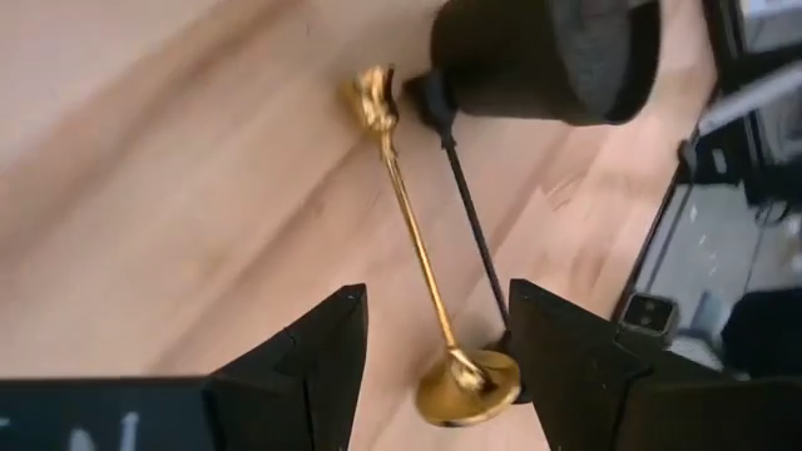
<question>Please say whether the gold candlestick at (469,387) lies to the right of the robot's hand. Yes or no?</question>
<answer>Yes.</answer>
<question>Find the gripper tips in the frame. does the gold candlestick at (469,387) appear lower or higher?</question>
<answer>In the frame, the gold candlestick at (469,387) appears lower than the gripper tips.</answer>
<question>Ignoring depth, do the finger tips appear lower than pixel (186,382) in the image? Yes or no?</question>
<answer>No.</answer>
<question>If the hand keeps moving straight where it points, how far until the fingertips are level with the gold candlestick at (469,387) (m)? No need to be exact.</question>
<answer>Estimated 0.11 m.</answer>
